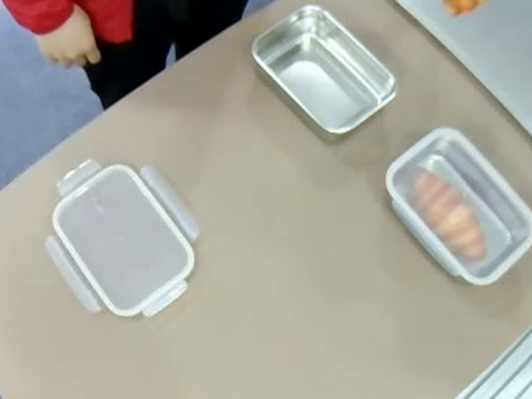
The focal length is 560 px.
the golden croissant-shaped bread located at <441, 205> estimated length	14 cm
